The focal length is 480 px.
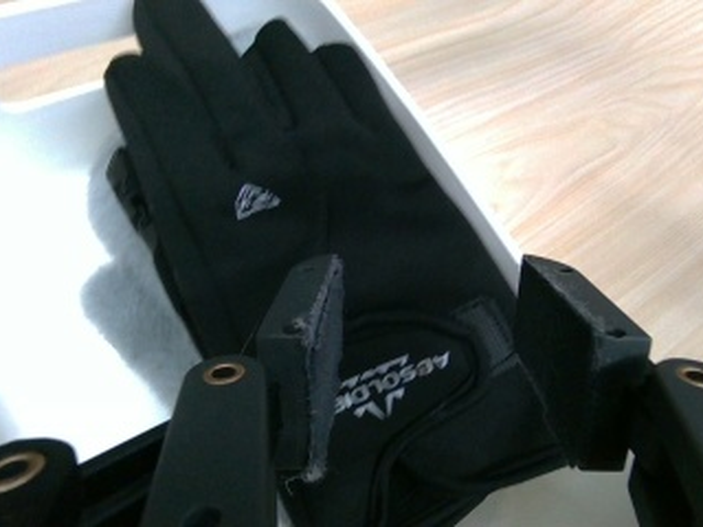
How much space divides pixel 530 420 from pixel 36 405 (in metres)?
0.206

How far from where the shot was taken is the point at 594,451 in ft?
0.239

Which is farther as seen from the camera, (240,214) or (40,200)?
(40,200)

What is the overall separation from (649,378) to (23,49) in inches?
9.14

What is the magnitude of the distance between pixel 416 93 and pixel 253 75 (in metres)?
0.159

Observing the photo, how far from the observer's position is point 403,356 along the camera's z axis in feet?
0.482

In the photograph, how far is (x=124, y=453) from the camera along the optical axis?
0.211 ft

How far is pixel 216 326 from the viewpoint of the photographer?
15.6 cm

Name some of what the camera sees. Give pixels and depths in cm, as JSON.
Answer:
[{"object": "glove", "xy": [255, 165], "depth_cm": 17.3}]

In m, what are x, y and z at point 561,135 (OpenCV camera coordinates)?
(0.145, -0.089, 0.319)

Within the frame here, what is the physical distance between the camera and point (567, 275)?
8.7cm

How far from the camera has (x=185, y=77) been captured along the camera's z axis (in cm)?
18.2

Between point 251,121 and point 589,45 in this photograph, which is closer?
point 251,121

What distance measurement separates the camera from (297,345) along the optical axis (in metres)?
0.072

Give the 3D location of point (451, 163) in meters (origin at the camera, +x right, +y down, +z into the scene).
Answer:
(0.039, -0.039, 0.182)

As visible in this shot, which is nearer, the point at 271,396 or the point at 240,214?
the point at 271,396

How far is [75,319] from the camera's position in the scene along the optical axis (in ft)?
0.757

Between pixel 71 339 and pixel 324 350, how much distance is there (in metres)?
0.189
